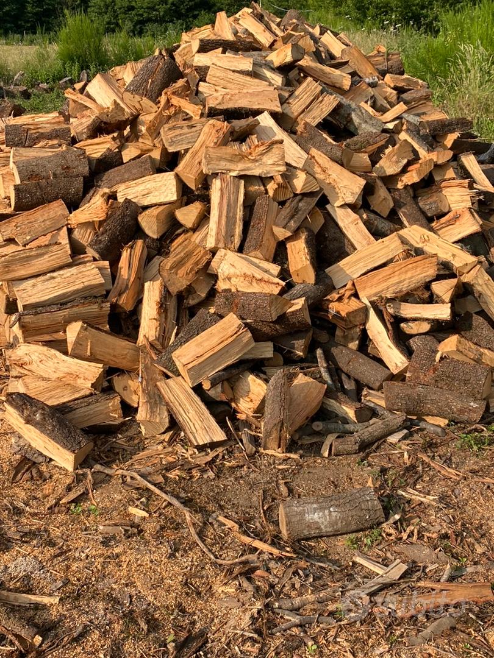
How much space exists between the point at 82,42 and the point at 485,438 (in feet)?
32.6

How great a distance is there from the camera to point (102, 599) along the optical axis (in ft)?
9.16

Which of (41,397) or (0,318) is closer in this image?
(41,397)

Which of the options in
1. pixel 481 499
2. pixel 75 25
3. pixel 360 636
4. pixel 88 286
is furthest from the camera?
pixel 75 25

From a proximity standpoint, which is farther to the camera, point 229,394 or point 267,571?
point 229,394

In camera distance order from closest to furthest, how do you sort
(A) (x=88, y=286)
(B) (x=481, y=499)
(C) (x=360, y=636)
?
(C) (x=360, y=636)
(B) (x=481, y=499)
(A) (x=88, y=286)

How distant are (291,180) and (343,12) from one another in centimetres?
1826

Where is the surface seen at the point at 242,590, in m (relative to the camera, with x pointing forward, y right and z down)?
(2.83, -0.02, 1.18)

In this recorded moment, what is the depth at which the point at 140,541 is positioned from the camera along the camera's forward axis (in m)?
3.11

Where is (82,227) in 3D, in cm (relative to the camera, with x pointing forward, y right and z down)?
(454, -119, -74)

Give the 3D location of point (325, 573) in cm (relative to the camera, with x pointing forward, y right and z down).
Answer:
(294, 37, 115)

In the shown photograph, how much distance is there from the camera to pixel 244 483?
3500mm

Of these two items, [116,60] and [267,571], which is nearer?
[267,571]

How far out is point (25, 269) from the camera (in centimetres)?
426

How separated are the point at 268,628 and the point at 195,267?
2347 millimetres

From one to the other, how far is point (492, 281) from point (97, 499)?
307 centimetres

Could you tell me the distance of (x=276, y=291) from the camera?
160 inches

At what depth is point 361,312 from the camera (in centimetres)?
427

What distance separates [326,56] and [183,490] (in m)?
4.71

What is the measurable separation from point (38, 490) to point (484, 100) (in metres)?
7.99

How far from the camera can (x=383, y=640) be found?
2.60 m

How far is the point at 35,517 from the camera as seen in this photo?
10.8 feet

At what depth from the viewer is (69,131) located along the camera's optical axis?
211 inches
